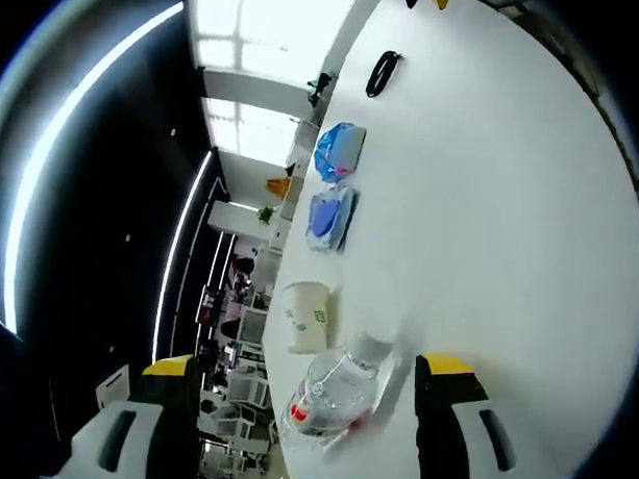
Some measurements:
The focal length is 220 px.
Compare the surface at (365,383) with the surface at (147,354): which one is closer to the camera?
surface at (365,383)

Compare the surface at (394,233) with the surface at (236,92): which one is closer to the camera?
surface at (394,233)

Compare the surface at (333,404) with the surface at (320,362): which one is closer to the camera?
surface at (333,404)

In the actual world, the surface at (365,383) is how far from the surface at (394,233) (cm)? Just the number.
14.7

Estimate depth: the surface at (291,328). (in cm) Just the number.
27.0

